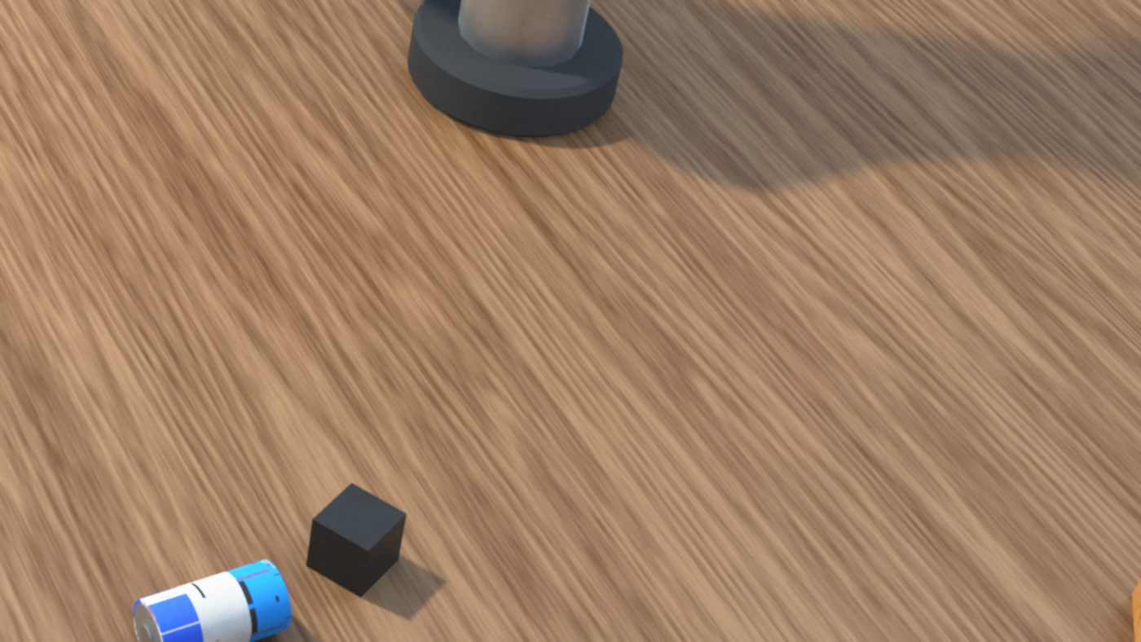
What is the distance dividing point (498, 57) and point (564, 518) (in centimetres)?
35.2

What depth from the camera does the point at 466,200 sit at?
1242 mm

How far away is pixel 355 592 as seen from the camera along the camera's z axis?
3.256 ft

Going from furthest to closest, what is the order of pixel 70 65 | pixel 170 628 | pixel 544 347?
1. pixel 70 65
2. pixel 544 347
3. pixel 170 628

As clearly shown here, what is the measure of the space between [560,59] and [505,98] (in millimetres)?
49

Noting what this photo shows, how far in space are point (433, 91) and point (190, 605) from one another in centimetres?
46.3

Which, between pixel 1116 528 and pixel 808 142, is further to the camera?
pixel 808 142

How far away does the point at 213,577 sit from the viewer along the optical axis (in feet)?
3.10

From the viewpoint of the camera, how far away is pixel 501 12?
50.26 inches

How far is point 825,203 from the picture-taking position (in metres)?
1.30

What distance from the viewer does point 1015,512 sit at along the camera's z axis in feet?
3.67

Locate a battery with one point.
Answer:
(218,608)

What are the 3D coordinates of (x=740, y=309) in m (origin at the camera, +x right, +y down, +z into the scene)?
(0.096, -0.007, 1.209)

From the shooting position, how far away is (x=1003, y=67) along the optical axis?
1466 millimetres

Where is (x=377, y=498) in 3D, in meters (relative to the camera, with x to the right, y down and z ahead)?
(-0.090, 0.082, 1.000)

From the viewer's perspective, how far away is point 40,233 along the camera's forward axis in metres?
1.15

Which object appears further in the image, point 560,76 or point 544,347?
point 560,76

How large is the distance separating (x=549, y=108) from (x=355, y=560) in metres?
0.40
